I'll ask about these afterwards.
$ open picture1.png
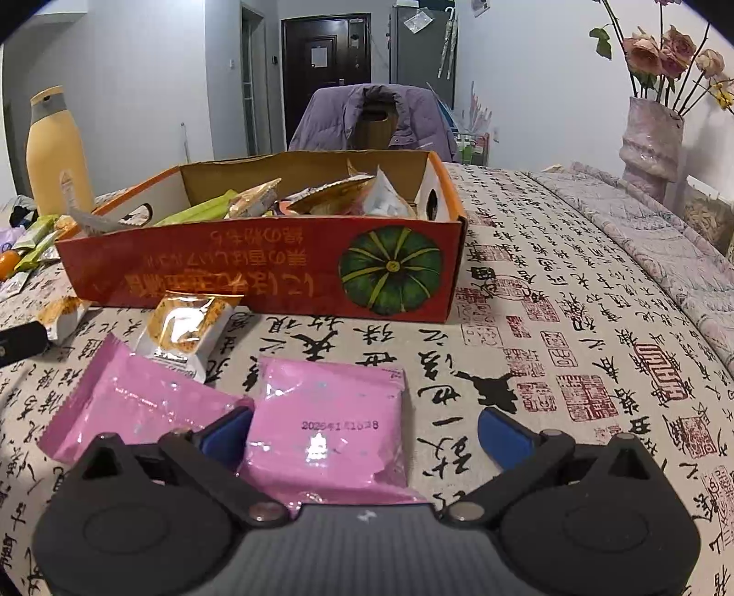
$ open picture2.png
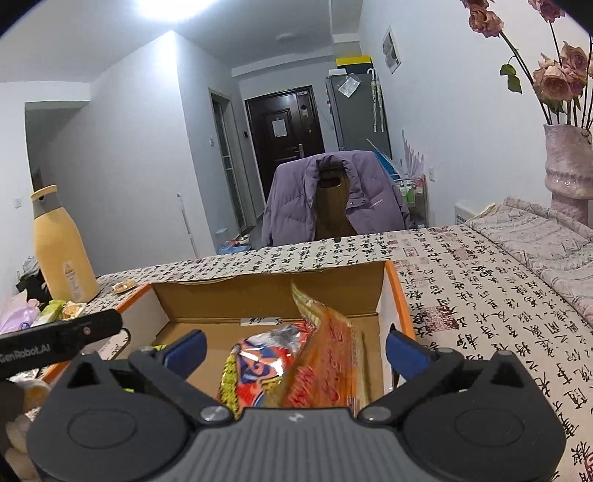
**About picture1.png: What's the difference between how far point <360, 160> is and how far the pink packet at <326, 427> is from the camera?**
22.7cm

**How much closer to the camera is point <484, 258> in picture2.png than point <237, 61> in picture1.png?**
190.9cm

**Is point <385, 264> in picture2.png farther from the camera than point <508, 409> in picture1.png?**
yes

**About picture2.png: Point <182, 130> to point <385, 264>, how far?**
271.7cm

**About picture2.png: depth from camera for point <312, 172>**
105.7cm

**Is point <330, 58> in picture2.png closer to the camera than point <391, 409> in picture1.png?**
no

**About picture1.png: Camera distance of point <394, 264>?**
18.5cm

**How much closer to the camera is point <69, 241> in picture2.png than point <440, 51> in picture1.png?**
159.6cm

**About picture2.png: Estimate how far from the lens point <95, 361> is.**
6.8cm

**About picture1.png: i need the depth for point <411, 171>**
35.0cm

